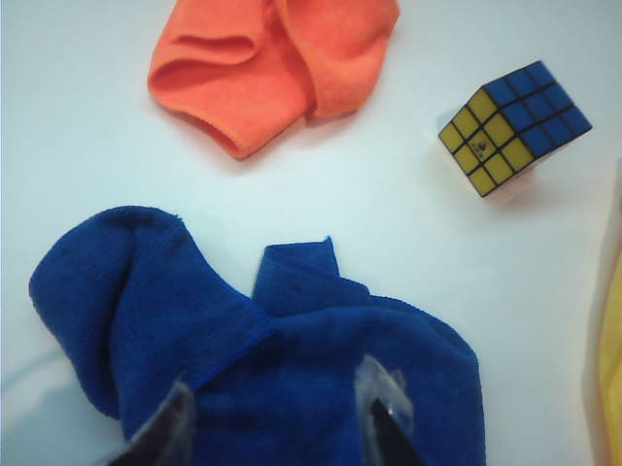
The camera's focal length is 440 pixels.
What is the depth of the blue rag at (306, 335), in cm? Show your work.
Physical size ≈ 21.5 cm
Opposite edges: (54, 335), (460, 335)
Apparent size = 460 − 54 = 406 px
Distance = focal length × physical size ÷ apparent size = 440 × 21.5 ÷ 406 = 23.3 cm
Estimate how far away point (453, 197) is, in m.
0.314
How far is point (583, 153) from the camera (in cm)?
35.6
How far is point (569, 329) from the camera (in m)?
0.299
